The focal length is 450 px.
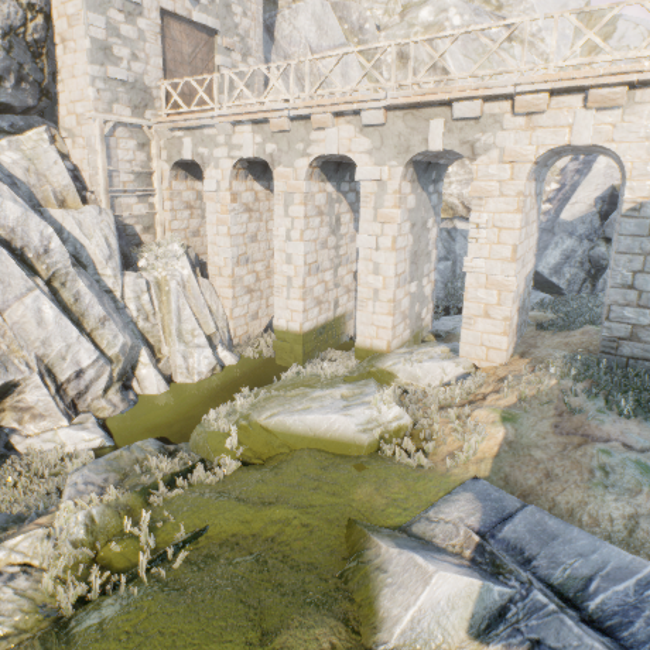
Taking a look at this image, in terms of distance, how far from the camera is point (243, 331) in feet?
55.2

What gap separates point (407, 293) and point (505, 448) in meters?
6.11

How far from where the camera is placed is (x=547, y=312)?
1681cm

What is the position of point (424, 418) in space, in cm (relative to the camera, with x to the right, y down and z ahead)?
(198, 185, 958)

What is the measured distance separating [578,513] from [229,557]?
5.02 m

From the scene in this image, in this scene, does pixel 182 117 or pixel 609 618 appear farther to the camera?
pixel 182 117

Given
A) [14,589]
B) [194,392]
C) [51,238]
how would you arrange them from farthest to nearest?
[194,392] → [51,238] → [14,589]

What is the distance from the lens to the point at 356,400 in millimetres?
9967

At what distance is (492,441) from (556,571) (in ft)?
9.16

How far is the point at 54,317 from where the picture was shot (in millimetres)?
10879

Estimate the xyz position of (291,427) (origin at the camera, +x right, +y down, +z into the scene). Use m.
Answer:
(-0.70, 1.99, 9.19)

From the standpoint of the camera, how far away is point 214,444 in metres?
9.36

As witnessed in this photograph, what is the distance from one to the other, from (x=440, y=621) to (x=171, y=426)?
331 inches

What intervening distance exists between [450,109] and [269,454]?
8942 millimetres

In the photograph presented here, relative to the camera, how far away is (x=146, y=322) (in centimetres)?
1420

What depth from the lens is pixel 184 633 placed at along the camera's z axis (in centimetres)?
543

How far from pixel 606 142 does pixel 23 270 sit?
44.4ft

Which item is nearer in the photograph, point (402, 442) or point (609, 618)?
point (609, 618)

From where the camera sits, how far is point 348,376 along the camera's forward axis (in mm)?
12330

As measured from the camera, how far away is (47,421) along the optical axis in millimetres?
10775

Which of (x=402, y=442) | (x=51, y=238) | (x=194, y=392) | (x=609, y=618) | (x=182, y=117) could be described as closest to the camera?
(x=609, y=618)

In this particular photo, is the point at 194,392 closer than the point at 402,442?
No

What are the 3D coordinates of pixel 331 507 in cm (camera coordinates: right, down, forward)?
(7, 286, 752)
